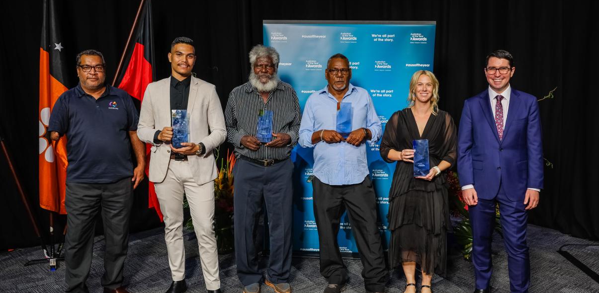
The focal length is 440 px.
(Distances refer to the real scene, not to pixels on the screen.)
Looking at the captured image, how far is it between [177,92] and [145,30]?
1726 millimetres

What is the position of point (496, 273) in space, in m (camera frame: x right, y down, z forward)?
(1.58, 1.02, 3.50)

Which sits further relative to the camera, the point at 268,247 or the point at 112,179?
the point at 268,247

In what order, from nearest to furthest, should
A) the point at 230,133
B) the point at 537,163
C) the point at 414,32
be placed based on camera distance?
the point at 537,163 < the point at 230,133 < the point at 414,32

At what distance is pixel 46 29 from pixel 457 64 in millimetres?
4104

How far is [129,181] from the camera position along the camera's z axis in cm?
306

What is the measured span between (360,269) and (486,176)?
1393 mm

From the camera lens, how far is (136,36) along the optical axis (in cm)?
421

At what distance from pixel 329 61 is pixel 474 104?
100 centimetres

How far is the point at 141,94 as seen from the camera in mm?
4281

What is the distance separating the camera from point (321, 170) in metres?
3.03

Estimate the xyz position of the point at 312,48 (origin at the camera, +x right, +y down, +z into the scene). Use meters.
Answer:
(0.12, -0.85, 3.76)

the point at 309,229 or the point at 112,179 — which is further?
the point at 309,229

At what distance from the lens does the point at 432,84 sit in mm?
2847

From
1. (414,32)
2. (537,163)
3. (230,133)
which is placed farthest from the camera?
(414,32)

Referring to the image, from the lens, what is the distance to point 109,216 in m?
3.04

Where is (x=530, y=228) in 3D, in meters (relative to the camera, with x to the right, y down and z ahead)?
(2.54, 0.90, 4.80)

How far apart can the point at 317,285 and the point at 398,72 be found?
191 cm

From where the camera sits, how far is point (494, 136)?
2.72 m

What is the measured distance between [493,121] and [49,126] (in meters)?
2.87

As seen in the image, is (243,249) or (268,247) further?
(268,247)

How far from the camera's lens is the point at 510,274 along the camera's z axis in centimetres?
283

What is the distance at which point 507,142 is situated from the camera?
8.84 ft
